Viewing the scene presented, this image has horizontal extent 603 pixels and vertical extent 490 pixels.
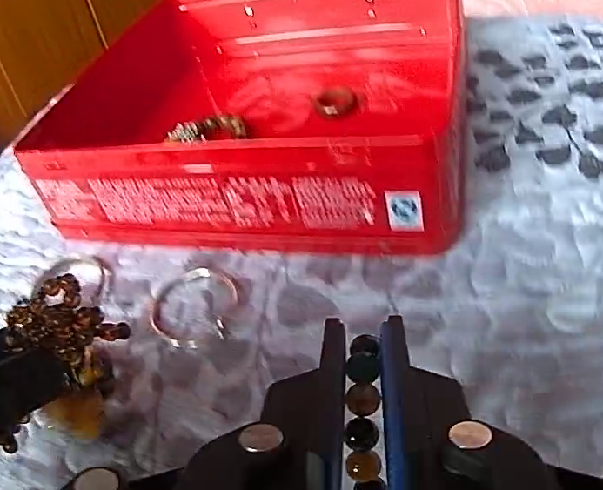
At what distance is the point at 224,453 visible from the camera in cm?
8.0

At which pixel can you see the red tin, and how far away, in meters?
(266, 161), 0.229 meters

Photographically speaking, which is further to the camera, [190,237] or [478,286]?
[190,237]

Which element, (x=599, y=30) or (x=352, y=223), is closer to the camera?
(x=352, y=223)

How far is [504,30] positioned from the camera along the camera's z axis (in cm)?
39.0

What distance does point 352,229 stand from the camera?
0.247 metres

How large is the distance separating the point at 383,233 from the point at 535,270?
0.073 m

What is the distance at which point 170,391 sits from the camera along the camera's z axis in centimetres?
22.9

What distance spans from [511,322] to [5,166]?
0.414m

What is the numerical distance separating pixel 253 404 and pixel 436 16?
31.8 cm

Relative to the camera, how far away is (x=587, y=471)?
159 mm

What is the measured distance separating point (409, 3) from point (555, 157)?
0.183 meters

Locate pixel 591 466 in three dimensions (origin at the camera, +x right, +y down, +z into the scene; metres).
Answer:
(0.101, 0.083, 0.160)

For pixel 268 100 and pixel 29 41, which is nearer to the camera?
pixel 268 100

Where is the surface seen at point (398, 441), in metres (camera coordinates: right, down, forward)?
(0.015, 0.033, 0.084)

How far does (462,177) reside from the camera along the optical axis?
0.874 ft

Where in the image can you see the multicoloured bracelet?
(365,431)

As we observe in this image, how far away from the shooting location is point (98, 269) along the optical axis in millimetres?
295

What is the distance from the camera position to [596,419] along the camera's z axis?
0.172 meters
